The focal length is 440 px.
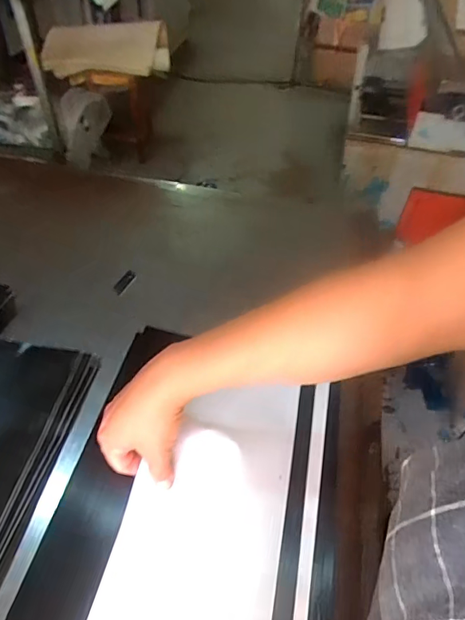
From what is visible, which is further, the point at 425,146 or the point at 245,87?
the point at 245,87

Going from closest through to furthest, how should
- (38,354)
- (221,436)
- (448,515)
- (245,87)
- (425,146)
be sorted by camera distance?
(448,515) < (221,436) < (38,354) < (425,146) < (245,87)

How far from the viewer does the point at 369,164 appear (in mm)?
1296

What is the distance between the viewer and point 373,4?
1978 millimetres

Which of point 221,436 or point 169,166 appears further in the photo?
point 169,166

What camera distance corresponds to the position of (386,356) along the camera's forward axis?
324 millimetres

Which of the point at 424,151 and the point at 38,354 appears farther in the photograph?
the point at 424,151

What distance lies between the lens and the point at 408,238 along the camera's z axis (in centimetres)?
135.8

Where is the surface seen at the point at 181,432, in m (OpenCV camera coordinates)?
(-0.051, 0.123, 0.444)

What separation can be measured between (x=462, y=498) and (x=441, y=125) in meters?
1.192

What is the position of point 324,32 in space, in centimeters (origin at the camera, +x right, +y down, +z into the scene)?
(42.6, -128.7, 205.0)

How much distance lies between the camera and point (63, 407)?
0.479 meters

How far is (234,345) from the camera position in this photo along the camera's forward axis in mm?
343

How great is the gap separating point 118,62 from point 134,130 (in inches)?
10.78

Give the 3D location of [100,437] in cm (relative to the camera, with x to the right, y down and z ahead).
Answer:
(-11.6, 11.2, 38.8)

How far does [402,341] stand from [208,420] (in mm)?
224

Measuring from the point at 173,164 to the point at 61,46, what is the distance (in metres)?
0.650

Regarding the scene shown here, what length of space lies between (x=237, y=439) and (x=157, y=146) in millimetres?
1785

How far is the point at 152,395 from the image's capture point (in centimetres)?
36.1

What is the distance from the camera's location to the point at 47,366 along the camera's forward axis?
491 mm

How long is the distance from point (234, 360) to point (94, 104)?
1.733 m

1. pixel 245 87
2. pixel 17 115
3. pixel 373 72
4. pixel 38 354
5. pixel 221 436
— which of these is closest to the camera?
pixel 221 436

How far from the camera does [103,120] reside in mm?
1819
